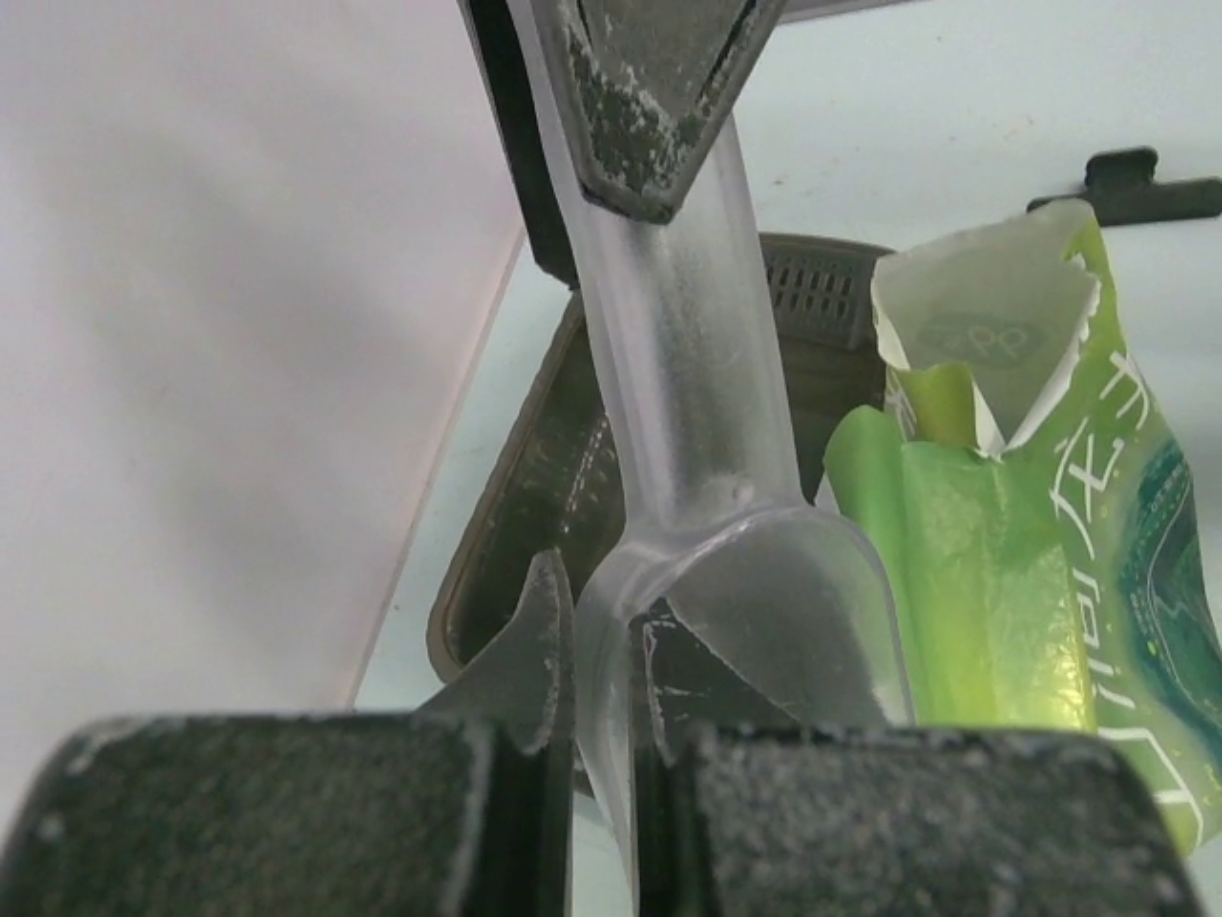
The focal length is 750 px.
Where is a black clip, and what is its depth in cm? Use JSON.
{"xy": [1121, 191], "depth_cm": 45.3}
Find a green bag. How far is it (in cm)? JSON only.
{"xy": [1020, 482], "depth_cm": 22.0}
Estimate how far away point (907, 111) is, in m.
0.554
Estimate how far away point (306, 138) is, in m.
0.509
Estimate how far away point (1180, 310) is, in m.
0.424
